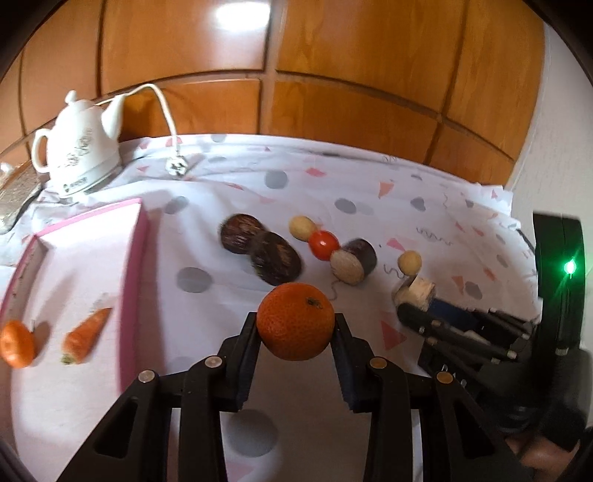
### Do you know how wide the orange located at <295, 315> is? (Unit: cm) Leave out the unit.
3.6

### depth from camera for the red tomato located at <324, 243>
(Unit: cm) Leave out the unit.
20.7

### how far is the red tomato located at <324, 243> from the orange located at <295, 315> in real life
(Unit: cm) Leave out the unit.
12.0

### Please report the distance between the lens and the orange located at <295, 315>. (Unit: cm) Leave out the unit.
9.7

